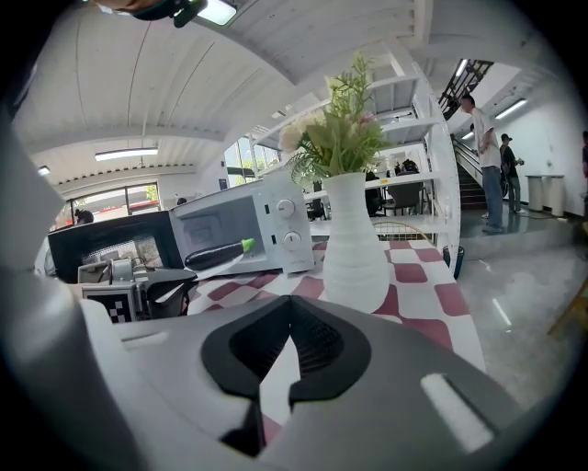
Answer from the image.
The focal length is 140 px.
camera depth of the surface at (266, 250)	1.2ft
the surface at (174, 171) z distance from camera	10.1ft
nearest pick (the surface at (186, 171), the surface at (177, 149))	the surface at (177, 149)
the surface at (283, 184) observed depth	1.0ft
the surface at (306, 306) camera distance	0.3ft
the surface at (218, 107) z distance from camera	5.8ft
